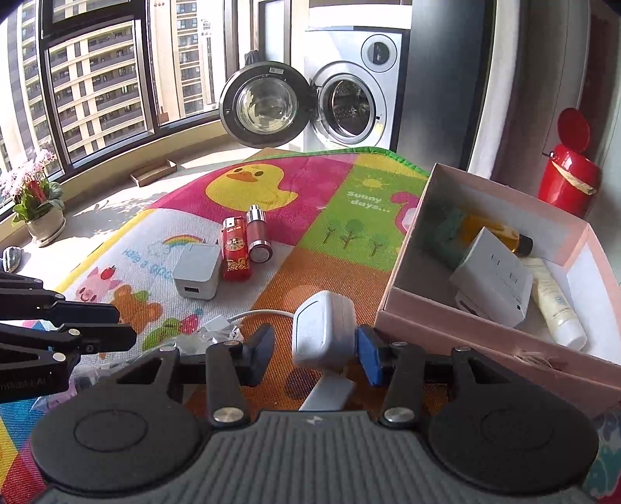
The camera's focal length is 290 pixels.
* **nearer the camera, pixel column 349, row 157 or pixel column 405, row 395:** pixel column 405, row 395
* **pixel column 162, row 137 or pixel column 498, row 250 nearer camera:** pixel column 498, row 250
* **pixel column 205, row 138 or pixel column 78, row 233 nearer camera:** pixel column 78, row 233
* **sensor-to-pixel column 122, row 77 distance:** 53.0 inches
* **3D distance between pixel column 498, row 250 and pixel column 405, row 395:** 8.1 inches
